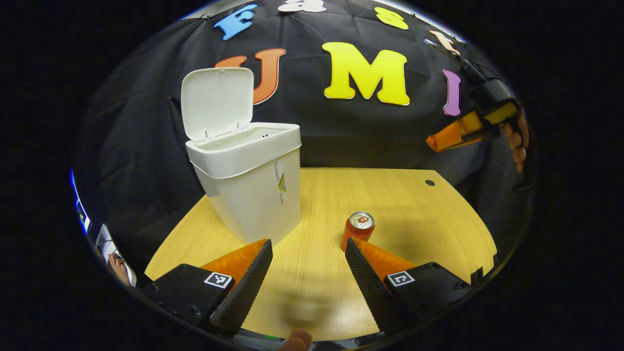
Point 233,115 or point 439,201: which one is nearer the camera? point 233,115
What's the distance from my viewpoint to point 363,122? 51.7 cm
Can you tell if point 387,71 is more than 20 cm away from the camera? yes
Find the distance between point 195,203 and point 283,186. 69.0 cm
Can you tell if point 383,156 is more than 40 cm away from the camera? yes
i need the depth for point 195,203 67.6 cm
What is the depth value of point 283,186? 31.4 cm
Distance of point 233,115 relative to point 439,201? 75.6 cm
